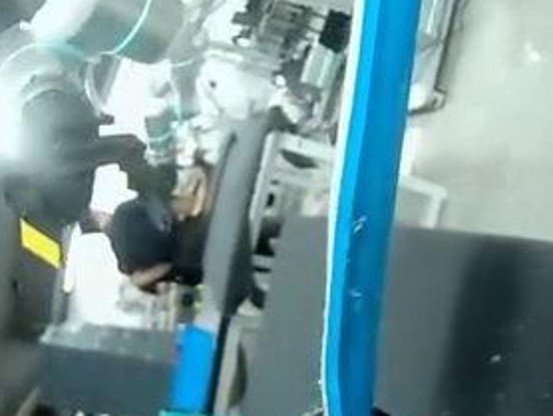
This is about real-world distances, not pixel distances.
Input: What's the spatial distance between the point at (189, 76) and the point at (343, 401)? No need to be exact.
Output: Roughly 152 centimetres.
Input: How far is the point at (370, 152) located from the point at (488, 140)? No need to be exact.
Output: Roughly 154 centimetres.
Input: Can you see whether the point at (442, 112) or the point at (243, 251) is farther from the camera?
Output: The point at (442, 112).
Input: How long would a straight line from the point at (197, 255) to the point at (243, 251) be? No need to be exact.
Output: Roughly 157 centimetres.
